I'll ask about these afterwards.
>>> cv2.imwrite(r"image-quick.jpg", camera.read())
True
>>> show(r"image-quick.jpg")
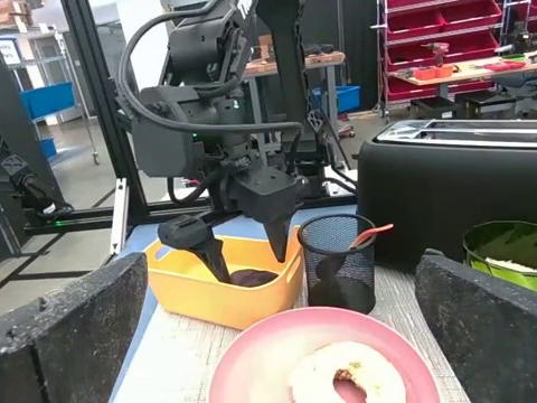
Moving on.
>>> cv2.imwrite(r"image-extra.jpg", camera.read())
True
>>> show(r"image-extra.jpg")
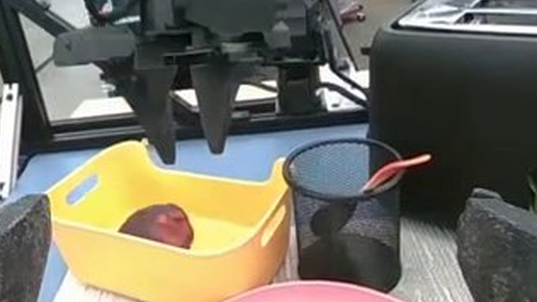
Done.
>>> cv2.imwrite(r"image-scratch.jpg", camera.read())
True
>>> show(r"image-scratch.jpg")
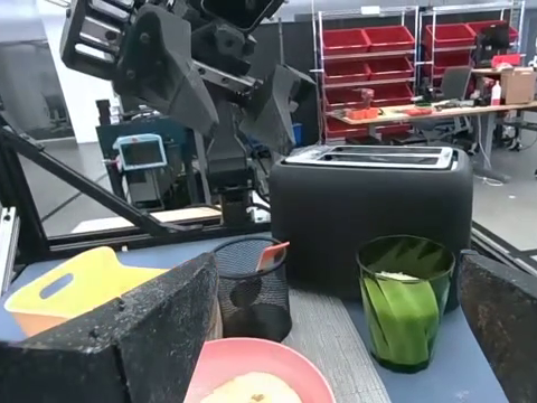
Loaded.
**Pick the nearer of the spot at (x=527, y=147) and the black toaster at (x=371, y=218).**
The black toaster at (x=371, y=218)

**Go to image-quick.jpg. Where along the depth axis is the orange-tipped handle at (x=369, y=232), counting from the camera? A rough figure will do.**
Approximately 0.3 m

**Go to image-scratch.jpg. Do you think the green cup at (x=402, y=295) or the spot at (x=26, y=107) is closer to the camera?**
The green cup at (x=402, y=295)

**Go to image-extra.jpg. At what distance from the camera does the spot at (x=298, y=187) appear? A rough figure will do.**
Approximately 0.4 m

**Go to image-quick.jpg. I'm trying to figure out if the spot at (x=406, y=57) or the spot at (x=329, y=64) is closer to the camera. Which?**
The spot at (x=329, y=64)

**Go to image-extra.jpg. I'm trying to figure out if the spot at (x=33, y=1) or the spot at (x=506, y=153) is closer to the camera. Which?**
The spot at (x=506, y=153)

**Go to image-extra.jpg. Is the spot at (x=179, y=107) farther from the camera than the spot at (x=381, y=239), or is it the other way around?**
The spot at (x=179, y=107)

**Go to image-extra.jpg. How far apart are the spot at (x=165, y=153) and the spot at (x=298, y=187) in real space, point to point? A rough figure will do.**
Approximately 0.1 m

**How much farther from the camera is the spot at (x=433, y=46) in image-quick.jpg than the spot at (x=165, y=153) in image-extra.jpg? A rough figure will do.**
2.6 m

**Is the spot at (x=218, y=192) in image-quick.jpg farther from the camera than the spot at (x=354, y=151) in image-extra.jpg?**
No

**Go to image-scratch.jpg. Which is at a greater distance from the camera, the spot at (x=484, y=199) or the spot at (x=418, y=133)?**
The spot at (x=418, y=133)

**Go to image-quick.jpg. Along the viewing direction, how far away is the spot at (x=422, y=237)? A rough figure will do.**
Approximately 0.4 m

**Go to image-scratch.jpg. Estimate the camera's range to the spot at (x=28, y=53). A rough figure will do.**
Approximately 4.3 m

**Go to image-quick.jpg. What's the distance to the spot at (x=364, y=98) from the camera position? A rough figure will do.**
Approximately 3.8 m

